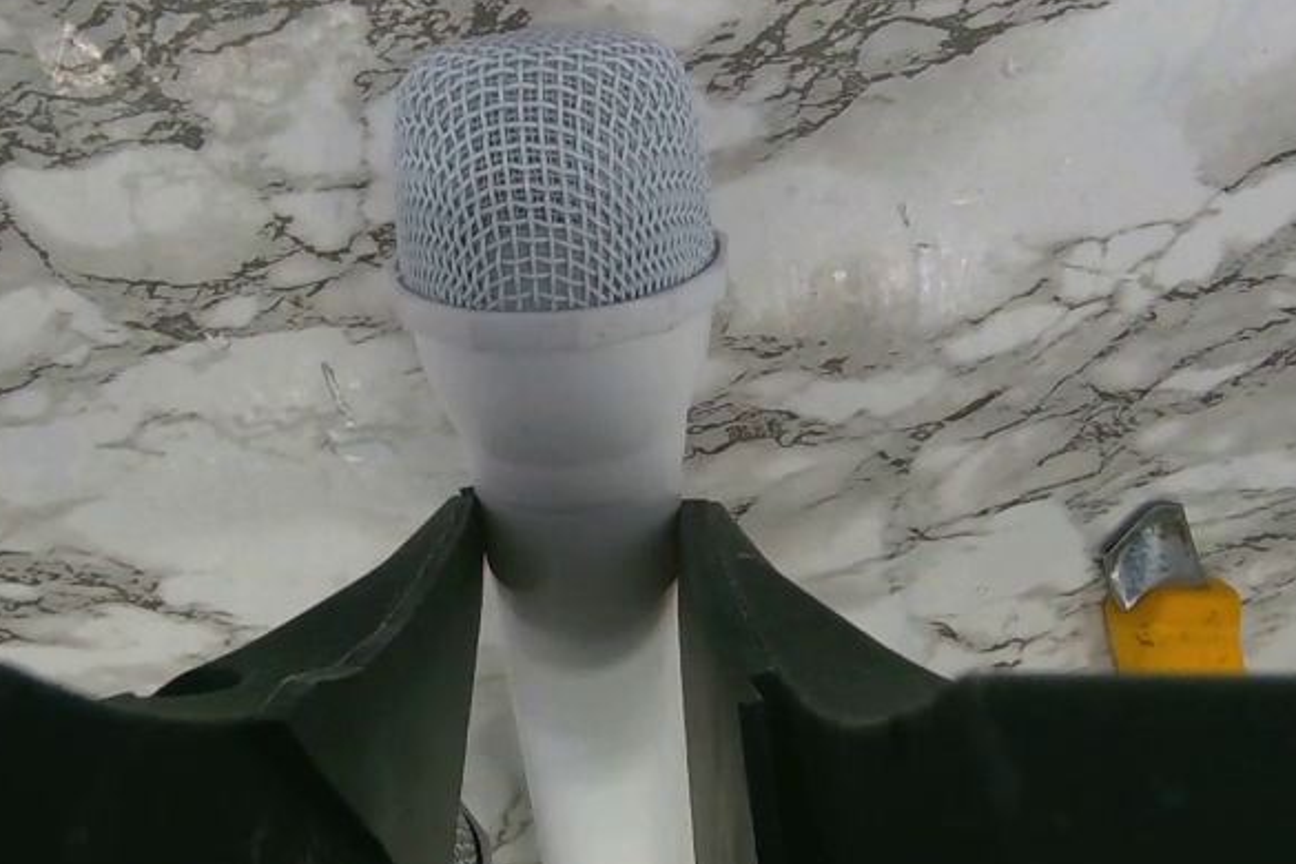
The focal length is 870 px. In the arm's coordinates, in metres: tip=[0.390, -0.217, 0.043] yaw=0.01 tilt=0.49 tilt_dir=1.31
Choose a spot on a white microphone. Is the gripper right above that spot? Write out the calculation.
White microphone: at (554, 182)
Where the gripper would land: (591, 520)
Gap right in the picture ≈ -0.005 m
Gap up in the picture ≈ 0.060 m
Picture right, in the arm's axes = (cos(yaw), sin(yaw)) = (cos(0.01), sin(0.01)) = (1.000, 0.010)
Picture up, in the arm's axes = (-sin(yaw), cos(yaw)) = (-0.010, 1.000)
Move = gap right × picture right + gap up × picture up = -0.005 × (1.000, 0.010) + 0.060 × (-0.010, 1.000) = (-0.006, 0.060) m
Goal = tip + move = (0.390, -0.217) + (-0.006, 0.060) = (0.384, -0.157) m
Distance to move = √((-0.006)² + 0.060²) = 0.060 m
Lined up (within 0.02 m)? 0.060 ≥ 0.02, so no
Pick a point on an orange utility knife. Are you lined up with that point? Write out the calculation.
Orange utility knife: at (1168, 610)
Where the gripper would land: (591, 520)
Gap right in the picture ≈ 0.130 m
Gap up in the picture ≈ -0.040 m
Picture right, in the arm's axes = (cos(yaw), sin(yaw)) = (cos(0.01), sin(0.01)) = (1.000, 0.010)
Picture up, in the arm's axes = (-sin(yaw), cos(yaw)) = (-0.010, 1.000)
Move = gap right × picture right + gap up × picture up = 0.130 × (1.000, 0.010) + (-0.040) × (-0.010, 1.000) = (0.130, -0.039) m
Goal = tip + move = (0.390, -0.217) + (0.130, -0.039) = (0.520, -0.256) m
Distance to move = √(0.130² + (-0.039)²) = 0.136 m
Lined up (within 0.02 m)? 0.136 ≥ 0.02, so no
